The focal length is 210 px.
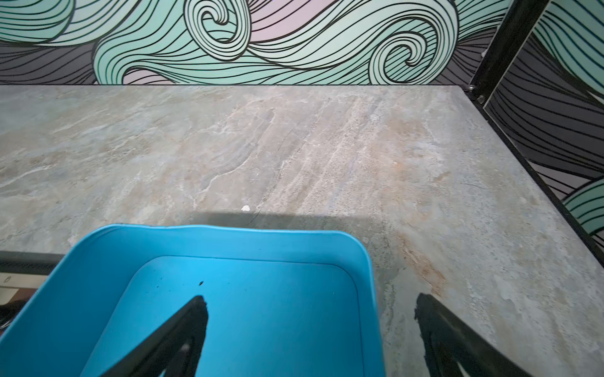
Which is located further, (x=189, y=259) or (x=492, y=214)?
(x=492, y=214)

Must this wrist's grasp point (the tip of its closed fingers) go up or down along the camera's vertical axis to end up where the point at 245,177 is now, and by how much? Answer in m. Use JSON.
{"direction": "up", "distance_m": 0.059}

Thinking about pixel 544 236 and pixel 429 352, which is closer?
pixel 429 352

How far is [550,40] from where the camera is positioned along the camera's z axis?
0.294 m

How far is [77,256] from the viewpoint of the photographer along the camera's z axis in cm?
13.6

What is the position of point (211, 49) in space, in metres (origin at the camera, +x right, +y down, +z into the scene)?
(-0.183, -0.235, 0.391)

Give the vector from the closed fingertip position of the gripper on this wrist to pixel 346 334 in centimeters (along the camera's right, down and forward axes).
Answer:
(2.6, 4.6, 5.4)

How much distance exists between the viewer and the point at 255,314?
0.156 meters

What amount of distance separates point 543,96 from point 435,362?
0.400 m

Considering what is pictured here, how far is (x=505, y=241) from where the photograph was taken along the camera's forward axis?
0.630 ft

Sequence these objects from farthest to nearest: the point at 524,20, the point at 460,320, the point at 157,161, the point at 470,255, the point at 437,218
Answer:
the point at 524,20 → the point at 157,161 → the point at 437,218 → the point at 470,255 → the point at 460,320

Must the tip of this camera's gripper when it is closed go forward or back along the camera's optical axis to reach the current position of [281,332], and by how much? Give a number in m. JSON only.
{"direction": "forward", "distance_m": 0.055}

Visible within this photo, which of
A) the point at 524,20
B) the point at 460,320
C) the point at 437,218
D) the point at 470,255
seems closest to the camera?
the point at 460,320

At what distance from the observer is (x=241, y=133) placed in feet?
0.982

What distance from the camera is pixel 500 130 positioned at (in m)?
0.295

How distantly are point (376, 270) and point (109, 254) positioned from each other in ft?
0.670

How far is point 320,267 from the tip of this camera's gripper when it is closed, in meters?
0.084

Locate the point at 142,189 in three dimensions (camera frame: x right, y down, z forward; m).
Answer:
(-0.188, 0.004, 0.238)

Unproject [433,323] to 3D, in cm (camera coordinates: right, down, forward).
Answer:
(4.7, 4.9, 8.2)

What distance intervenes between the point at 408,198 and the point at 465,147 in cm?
12.1

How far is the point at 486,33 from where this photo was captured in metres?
0.354

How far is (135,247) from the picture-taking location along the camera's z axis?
0.164 meters

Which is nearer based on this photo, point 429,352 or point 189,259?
point 429,352

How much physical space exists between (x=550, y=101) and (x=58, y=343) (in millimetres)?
547

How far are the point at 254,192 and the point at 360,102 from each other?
22.4 centimetres

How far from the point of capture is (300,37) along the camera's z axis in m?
0.371

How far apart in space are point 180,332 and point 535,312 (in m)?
0.231
